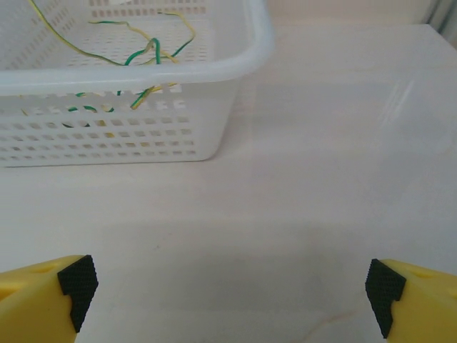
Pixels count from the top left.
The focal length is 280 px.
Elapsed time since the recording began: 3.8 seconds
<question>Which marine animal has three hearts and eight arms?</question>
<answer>The octopus</answer>
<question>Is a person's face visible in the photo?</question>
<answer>No, there is no face visible in the photo.</answer>
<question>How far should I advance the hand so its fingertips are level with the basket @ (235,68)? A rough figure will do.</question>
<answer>7 cm</answer>
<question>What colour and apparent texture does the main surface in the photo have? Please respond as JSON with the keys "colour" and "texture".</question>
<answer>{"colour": "white", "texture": "smooth"}</answer>
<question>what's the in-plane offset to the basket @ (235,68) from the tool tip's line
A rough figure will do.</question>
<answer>0 cm to the right, 6 cm up</answer>
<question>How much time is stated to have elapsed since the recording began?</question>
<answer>3.8 seconds</answer>
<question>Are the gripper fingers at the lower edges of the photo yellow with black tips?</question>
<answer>Yes, they are.</answer>
